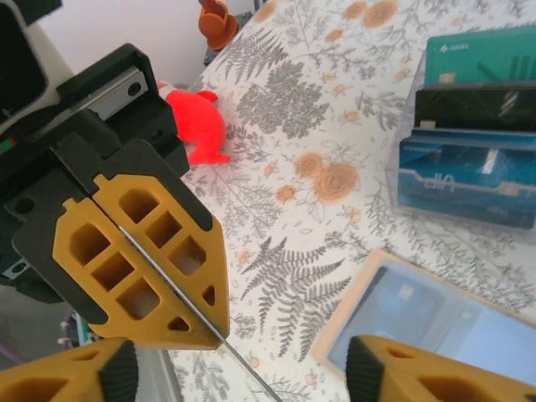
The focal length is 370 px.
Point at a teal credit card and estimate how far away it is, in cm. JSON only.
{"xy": [493, 55], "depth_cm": 24.8}
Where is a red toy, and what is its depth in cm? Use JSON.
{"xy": [198, 119], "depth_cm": 47.3}
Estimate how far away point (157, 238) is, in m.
0.122
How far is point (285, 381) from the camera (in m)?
0.308
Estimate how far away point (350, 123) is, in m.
0.381
